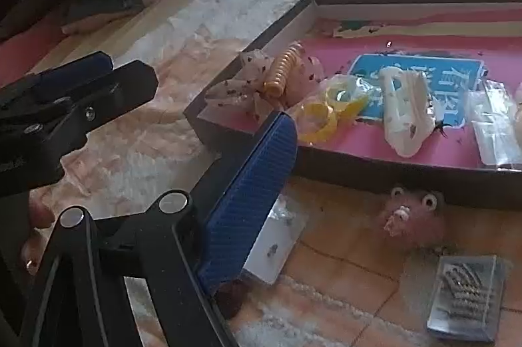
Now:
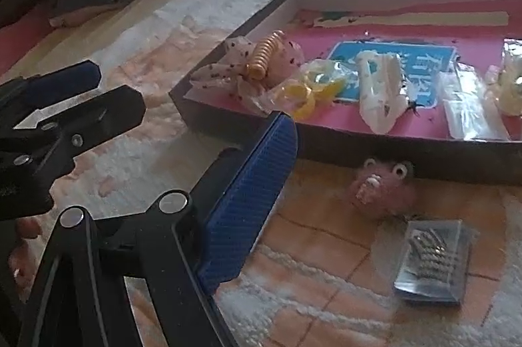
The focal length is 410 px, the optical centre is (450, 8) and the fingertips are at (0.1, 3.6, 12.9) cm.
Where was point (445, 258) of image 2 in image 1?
[480, 296]
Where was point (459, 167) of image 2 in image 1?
[490, 193]
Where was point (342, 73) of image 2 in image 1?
[364, 90]
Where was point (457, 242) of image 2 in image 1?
[492, 278]
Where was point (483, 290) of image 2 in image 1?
[518, 326]
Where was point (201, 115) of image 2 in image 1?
[218, 136]
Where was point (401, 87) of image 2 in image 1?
[428, 107]
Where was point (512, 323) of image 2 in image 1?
out of view
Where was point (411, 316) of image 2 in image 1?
out of view
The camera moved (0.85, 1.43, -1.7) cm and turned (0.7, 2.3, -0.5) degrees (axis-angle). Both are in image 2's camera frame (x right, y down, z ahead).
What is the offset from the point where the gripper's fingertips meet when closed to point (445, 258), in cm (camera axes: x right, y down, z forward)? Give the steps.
Same point in image 1: (480, 296)
Lens distortion: too large to triangulate
Estimated depth ≈ 16.7 cm
Right of the camera ≈ -0.2 cm
Down from the camera ≈ 11.8 cm
Offset = (right, down, depth) − fingertips = (-0.2, 11.8, 16.7) − (0.1, 3.6, 12.9) = (-0.3, 8.2, 3.8) cm
Between the fingers? no
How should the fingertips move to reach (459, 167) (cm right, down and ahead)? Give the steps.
Same point in image 1: (490, 193)
Lens distortion: too large to triangulate
Estimated depth ≈ 23.0 cm
Right of the camera ≈ 0.6 cm
Down from the camera ≈ 9.4 cm
Offset = (right, down, depth) − fingertips = (0.6, 9.4, 23.0) − (0.1, 3.6, 12.9) = (0.5, 5.8, 10.1) cm
Between the fingers? no
